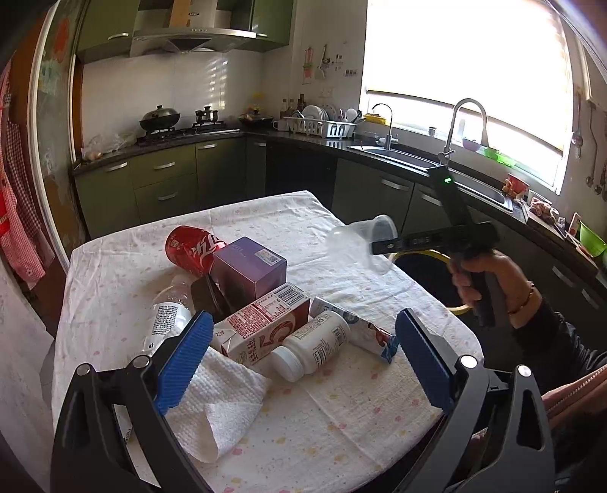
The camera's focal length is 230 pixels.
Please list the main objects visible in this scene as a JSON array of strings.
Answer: ["red can", "purple box", "red and white box", "white bottle", "clear bottle", "white paper towel", "clear plastic cup", "black handheld device", "tablecloth", "stove", "range hood", "dish rack", "faucets", "window"]
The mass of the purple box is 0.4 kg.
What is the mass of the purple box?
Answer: The mass of the purple box is 0.4 kg.
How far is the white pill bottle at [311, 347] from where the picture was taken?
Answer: 21.3 centimetres.
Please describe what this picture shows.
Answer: The picture shows a kitchen in which assorted packages and containers lie on a cloth-covered table, with a gripper in the foreground and a person's hand holding a black device at the right.
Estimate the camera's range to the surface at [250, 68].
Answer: Estimated at 171.1 centimetres.
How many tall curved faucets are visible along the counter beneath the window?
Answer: There are two faucets.
